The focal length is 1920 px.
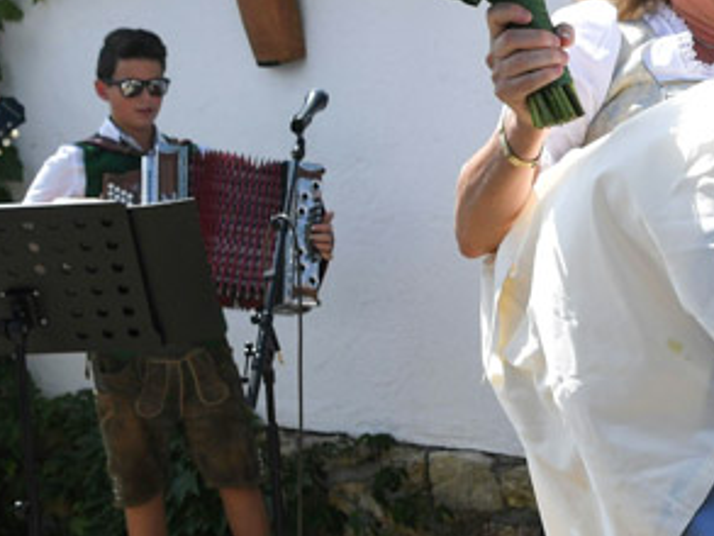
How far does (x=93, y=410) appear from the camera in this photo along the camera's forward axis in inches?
302

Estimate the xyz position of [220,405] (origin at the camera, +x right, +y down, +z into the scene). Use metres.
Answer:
(-0.47, 0.47, 6.70)

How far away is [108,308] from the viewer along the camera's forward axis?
4.47 meters

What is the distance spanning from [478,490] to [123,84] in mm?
1835

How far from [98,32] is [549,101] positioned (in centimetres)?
520

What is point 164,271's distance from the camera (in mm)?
4419

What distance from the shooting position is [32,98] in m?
7.91

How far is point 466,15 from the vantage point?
6.50 metres

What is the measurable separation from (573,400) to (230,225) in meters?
4.37

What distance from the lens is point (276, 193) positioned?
661 centimetres

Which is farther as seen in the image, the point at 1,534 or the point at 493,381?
the point at 1,534

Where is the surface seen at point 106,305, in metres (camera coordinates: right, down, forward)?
(-0.57, 0.09, 4.47)

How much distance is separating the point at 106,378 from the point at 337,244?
3.15ft

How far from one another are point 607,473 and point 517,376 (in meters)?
0.26

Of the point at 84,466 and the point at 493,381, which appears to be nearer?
the point at 493,381

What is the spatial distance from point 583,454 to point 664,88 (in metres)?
0.88

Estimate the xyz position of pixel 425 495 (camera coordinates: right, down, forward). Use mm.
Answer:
(243, 810, 6827)

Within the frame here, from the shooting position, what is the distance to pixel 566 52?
2.83m

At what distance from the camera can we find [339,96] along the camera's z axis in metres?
6.90

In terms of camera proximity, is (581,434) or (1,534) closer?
(581,434)

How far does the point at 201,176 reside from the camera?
21.5ft
